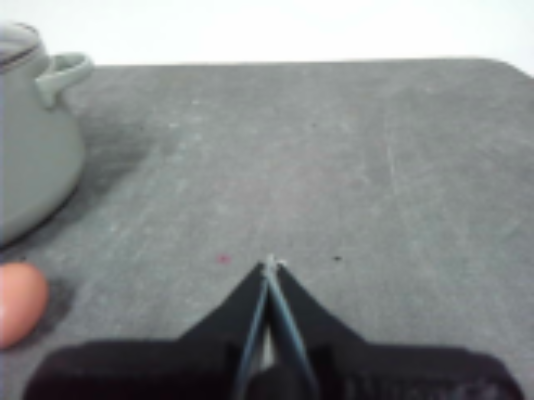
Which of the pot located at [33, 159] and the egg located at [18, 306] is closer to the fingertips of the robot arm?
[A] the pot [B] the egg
B
